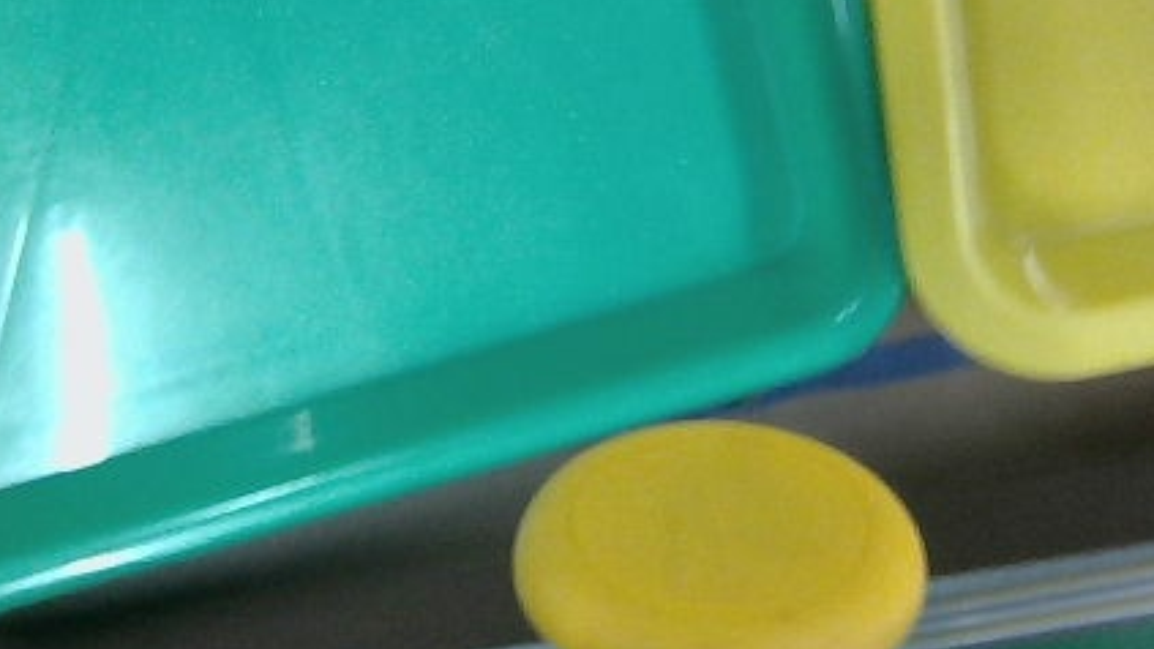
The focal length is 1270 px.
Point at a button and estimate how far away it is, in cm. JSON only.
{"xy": [724, 568], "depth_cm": 12.9}
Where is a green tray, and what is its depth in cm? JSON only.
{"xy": [301, 72], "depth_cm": 27.7}
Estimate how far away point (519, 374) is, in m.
0.282
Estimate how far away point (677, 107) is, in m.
0.282
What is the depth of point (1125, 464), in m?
0.308
